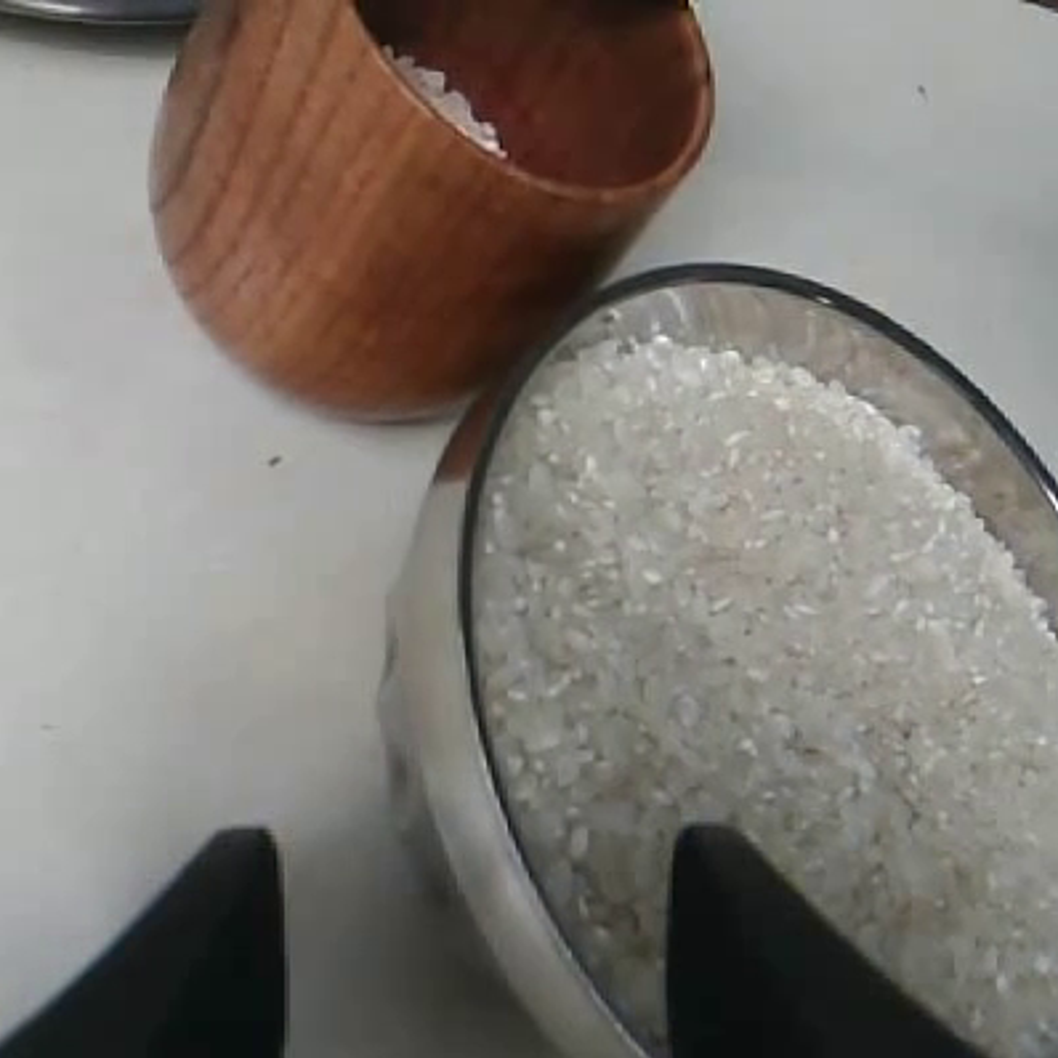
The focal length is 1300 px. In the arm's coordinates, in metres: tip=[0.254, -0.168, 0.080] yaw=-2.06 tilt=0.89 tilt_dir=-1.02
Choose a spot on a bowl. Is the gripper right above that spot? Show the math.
Bowl: at (354, 251)
Spot straight below the gripper: (149, 988)
Error right in the picture ≈ 0.002 m
Error up in the picture ≈ 0.096 m
Picture right, in the arm's axes = (cos(yaw), sin(yaw)) = (cos(-2.06), sin(-2.06)) = (-0.470, -0.883)
Picture up, in the arm's axes = (-sin(yaw), cos(yaw)) = (0.883, -0.470)
Move = error right × picture right + error up × picture up = 0.002 × (-0.470, -0.883) + 0.096 × (0.883, -0.470) = (0.084, -0.047) m
New position = tip + move = (0.254, -0.168) + (0.084, -0.047) = (0.338, -0.215) m
Length of the move = √(0.084² + (-0.047)²) = 0.096 m
Lined up (within 0.02 m)? 0.096 ≥ 0.02, so no
